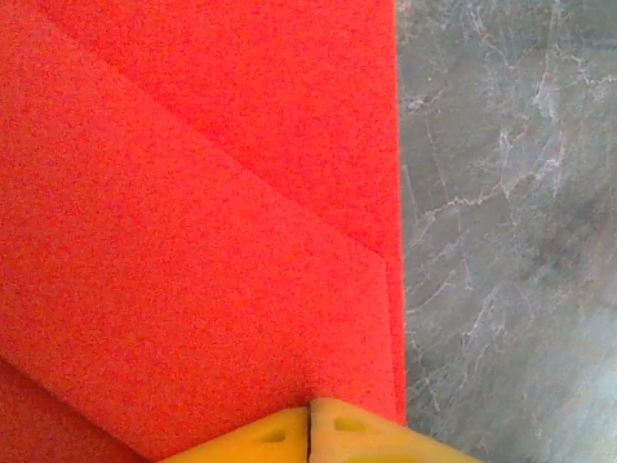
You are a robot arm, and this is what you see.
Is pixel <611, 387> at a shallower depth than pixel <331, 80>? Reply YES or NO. NO
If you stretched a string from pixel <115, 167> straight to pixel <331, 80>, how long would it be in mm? 35 millimetres
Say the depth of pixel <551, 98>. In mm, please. 133 millimetres
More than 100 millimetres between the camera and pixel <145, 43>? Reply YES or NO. NO
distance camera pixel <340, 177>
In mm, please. 83 millimetres
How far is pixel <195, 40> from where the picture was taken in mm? 65 millimetres
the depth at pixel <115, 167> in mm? 61 millimetres
